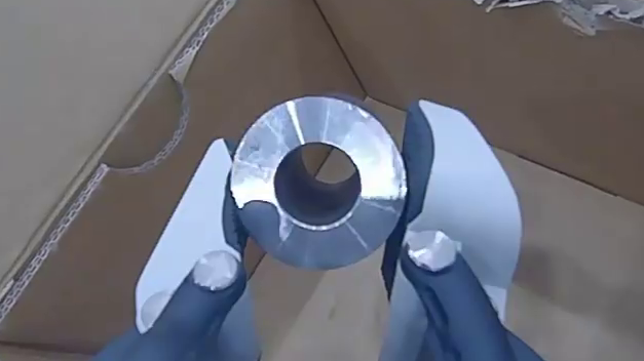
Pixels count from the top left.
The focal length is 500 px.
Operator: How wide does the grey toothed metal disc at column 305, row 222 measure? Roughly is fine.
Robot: 4 centimetres
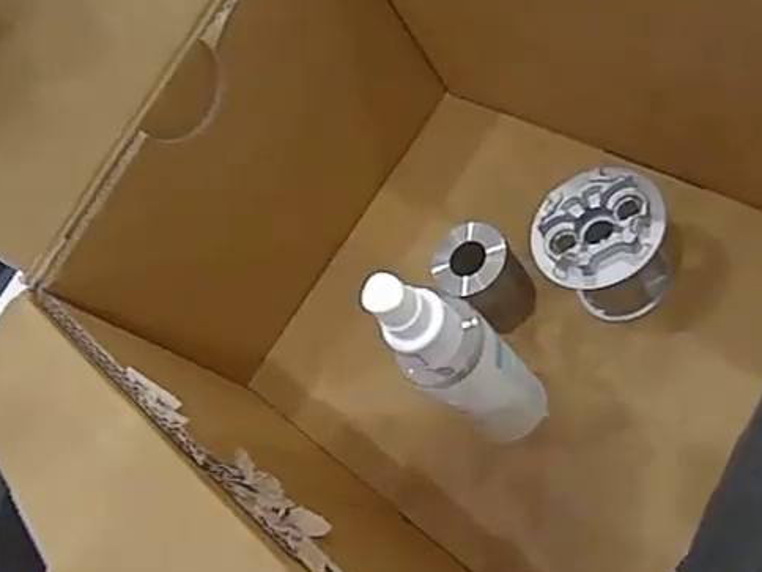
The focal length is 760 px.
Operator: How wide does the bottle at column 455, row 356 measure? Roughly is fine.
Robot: 4 centimetres
